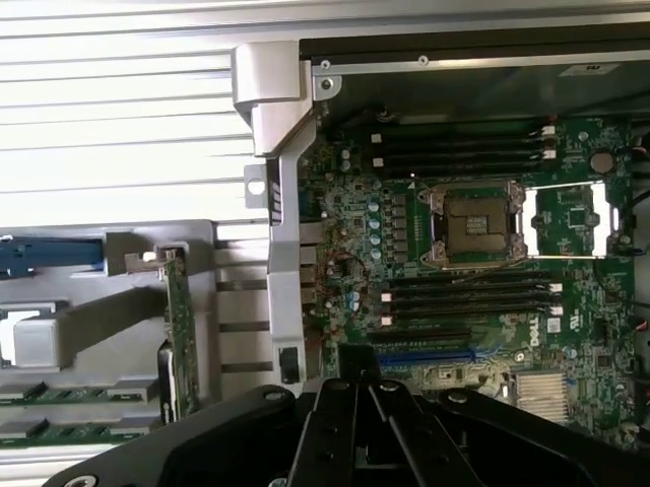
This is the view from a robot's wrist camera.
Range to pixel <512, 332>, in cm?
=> It's 35.9 cm away.
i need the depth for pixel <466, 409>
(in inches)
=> About 3.9 in.
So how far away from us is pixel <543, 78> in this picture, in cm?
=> It's 25.9 cm away.
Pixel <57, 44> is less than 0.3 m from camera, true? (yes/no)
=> No.
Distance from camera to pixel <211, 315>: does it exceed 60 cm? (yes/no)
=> No.
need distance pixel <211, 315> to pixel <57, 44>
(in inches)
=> approx 11.4 in
